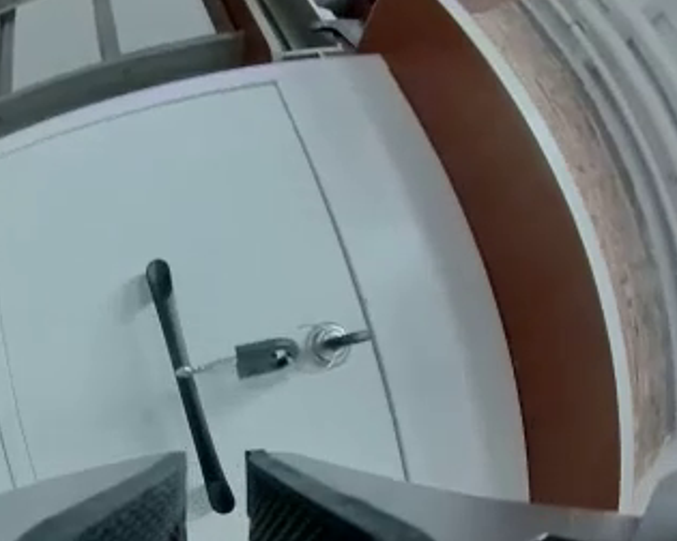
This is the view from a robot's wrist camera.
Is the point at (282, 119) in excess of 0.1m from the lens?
Yes

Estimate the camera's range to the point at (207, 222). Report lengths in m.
0.143m

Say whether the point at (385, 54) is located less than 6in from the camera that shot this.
No

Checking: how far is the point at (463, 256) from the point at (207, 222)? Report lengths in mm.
137mm

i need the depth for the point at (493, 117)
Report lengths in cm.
15.9cm

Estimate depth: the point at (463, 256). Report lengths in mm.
188mm

